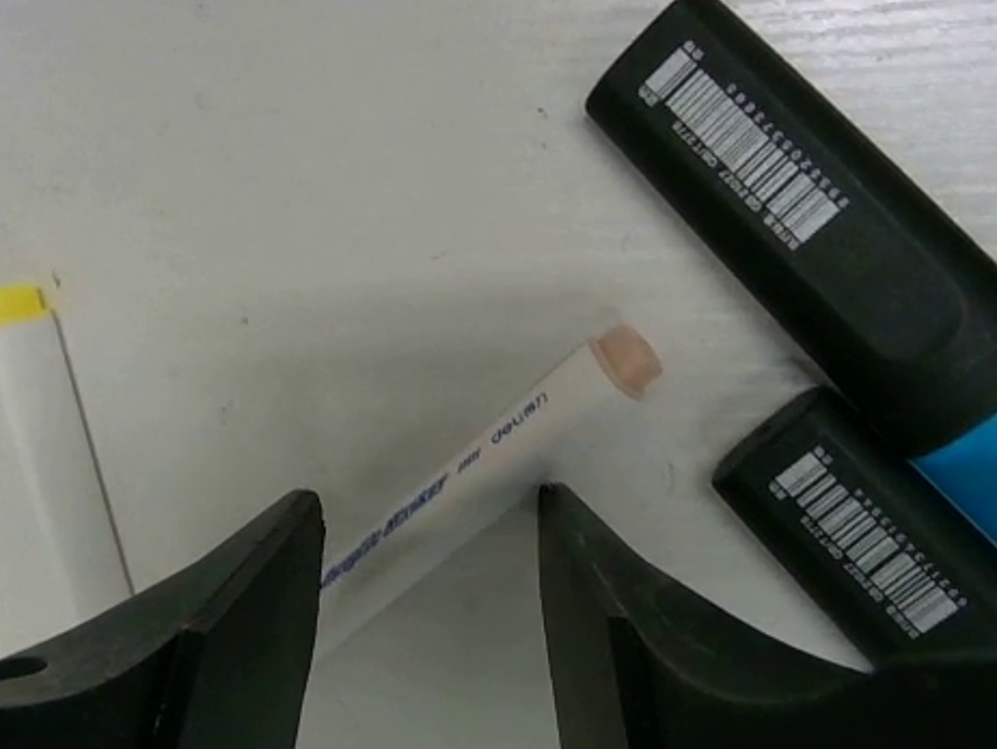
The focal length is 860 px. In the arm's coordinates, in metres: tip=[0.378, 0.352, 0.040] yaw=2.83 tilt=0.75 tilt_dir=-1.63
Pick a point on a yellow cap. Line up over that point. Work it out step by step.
Yellow cap: at (16, 303)
Where the gripper would land: (437, 499)
Error right in the image ≈ -0.079 m
Error up in the image ≈ 0.037 m
Image right, in the arm's axes = (cos(yaw), sin(yaw)) = (cos(2.83), sin(2.83)) = (-0.952, 0.307)
Image up, in the arm's axes = (-sin(yaw), cos(yaw)) = (-0.307, -0.952)
Move = error right × image right + error up × image up = -0.079 × (-0.952, 0.307) + 0.037 × (-0.307, -0.952) = (0.064, -0.059) m
Goal = tip + move = (0.378, 0.352) + (0.064, -0.059) = (0.442, 0.293) m
Length of the move = √(0.064² + (-0.059)²) = 0.087 m
Already lined up (within 0.02 m)? 0.087 ≥ 0.02, so no
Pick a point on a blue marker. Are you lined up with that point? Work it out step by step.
Blue marker: at (946, 357)
Where the gripper would land: (437, 499)
Error right in the image ≈ 0.078 m
Error up in the image ≈ 0.028 m
Image right, in the arm's axes = (cos(yaw), sin(yaw)) = (cos(2.83), sin(2.83)) = (-0.952, 0.307)
Image up, in the arm's axes = (-sin(yaw), cos(yaw)) = (-0.307, -0.952)
Move = error right × image right + error up × image up = 0.078 × (-0.952, 0.307) + 0.028 × (-0.307, -0.952) = (-0.083, -0.003) m
Goal = tip + move = (0.378, 0.352) + (-0.083, -0.003) = (0.295, 0.349) m
Length of the move = √((-0.083)² + (-0.003)²) = 0.083 m
Lined up (within 0.02 m)? 0.083 ≥ 0.02, so no
